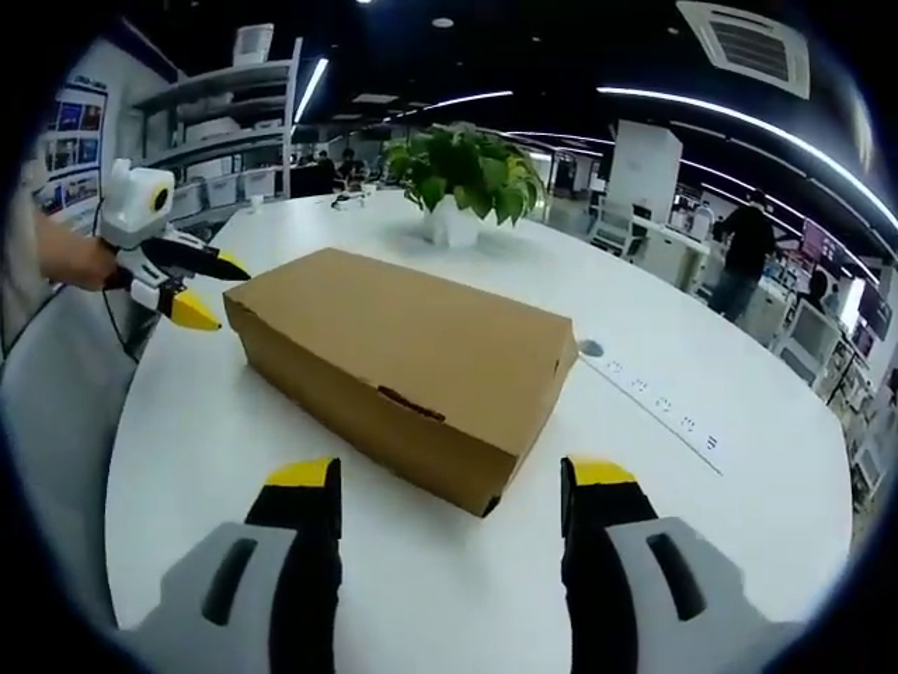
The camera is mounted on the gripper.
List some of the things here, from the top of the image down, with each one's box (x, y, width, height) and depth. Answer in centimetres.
green potted plant: [387, 126, 157, 121]; 55.6 cm
white storage bin: [243, 167, 32, 32]; 170.1 cm
white storage bin: [206, 174, 33, 34]; 159.2 cm
office chair: [587, 199, 44, 55]; 274.6 cm
brown cardboard box: [224, 249, 353, 268]; 15.9 cm

